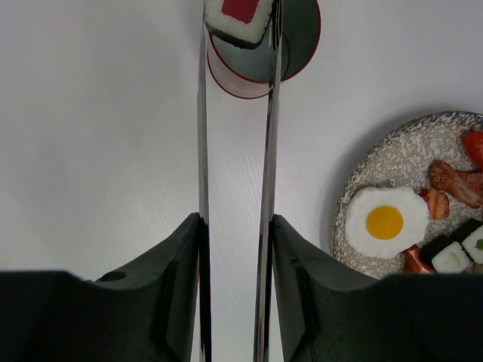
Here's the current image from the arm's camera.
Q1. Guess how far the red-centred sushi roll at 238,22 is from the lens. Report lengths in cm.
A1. Close to 18.1 cm.

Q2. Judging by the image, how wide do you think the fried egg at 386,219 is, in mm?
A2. I'd say 91 mm.

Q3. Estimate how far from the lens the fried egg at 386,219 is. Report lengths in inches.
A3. It's 12.7 in away.

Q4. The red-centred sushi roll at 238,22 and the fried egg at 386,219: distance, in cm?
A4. It's about 25.7 cm.

